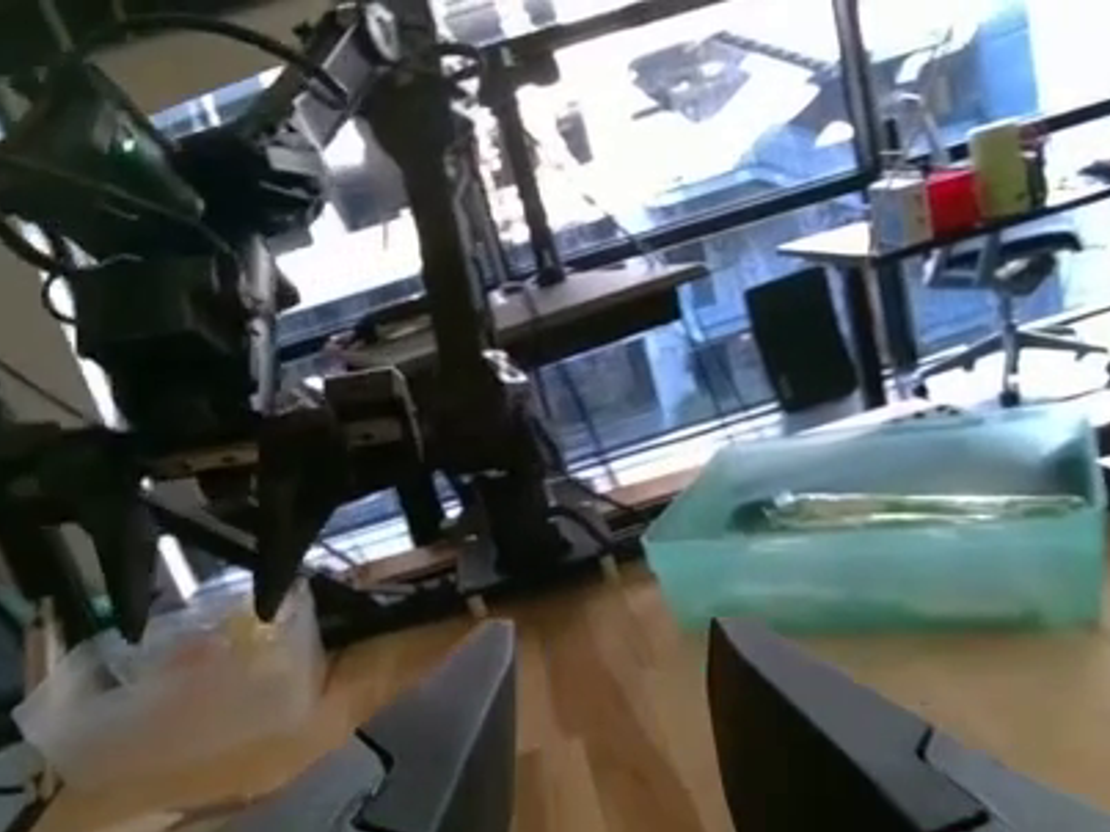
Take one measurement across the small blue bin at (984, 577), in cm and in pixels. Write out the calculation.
Real span: about 25.5 cm
Edges: (650, 529), (1102, 517)
Span in the image = sqrt((1102 - 650)^2 + (529 - 517)^2) = 452 px
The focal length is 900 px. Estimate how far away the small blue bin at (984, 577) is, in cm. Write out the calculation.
Distance from the camera = focal length * real span / span in the image = 900 * 25.5 / 452 = 50.8 cm
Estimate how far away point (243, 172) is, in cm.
42.2
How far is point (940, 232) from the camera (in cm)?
216.2
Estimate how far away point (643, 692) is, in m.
0.524
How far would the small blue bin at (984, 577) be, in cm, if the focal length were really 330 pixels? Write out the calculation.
Distance from the camera = focal length * real span / span in the image = 330 * 25.5 / 452 = 18.6 cm
